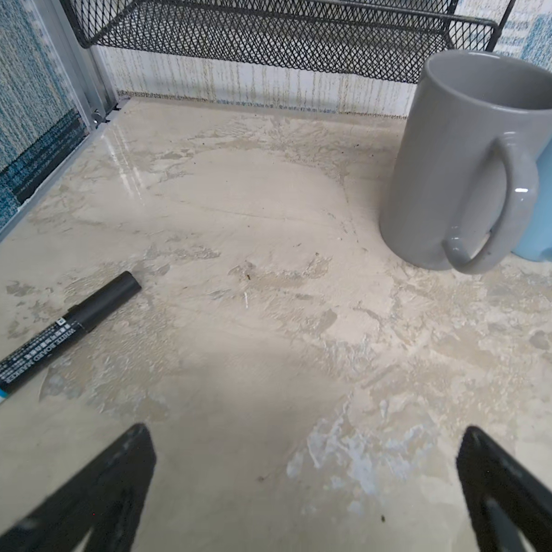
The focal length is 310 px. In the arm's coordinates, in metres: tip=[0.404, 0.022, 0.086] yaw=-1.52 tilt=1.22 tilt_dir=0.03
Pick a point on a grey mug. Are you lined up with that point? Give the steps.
Grey mug: at (458, 158)
Where the gripper would land if lowered vertically: (298, 491)
Error right in the picture ≈ 0.083 m
Error up in the picture ≈ 0.129 m
Picture right, in the arm's axes = (cos(yaw), sin(yaw)) = (cos(-1.52), sin(-1.52)) = (0.051, -0.999)
Picture up, in the arm's axes = (-sin(yaw), cos(yaw)) = (0.999, 0.051)
Move = error right × picture right + error up × picture up = 0.083 × (0.051, -0.999) + 0.129 × (0.999, 0.051) = (0.133, -0.076) m
Goal = tip + move = (0.404, 0.022) + (0.133, -0.076) = (0.537, -0.054) m
Length of the move = √(0.133² + (-0.076)²) = 0.153 m
Lined up (within 0.02 m)? 0.153 ≥ 0.02, so no
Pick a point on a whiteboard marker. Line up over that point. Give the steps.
Whiteboard marker: at (14, 364)
Where the gripper would land if lowered vertically: (298, 491)
Error right in the picture ≈ -0.148 m
Error up in the picture ≈ 0.049 m
Picture right, in the arm's axes = (cos(yaw), sin(yaw)) = (cos(-1.52), sin(-1.52)) = (0.051, -0.999)
Picture up, in the arm's axes = (-sin(yaw), cos(yaw)) = (0.999, 0.051)
Move = error right × picture right + error up × picture up = -0.148 × (0.051, -0.999) + 0.049 × (0.999, 0.051) = (0.041, 0.150) m
Goal = tip + move = (0.404, 0.022) + (0.041, 0.150) = (0.445, 0.172) m
Length of the move = √(0.041² + 0.150²) = 0.156 m
Lined up before moving (within 0.02 m)? 0.156 ≥ 0.02, so no
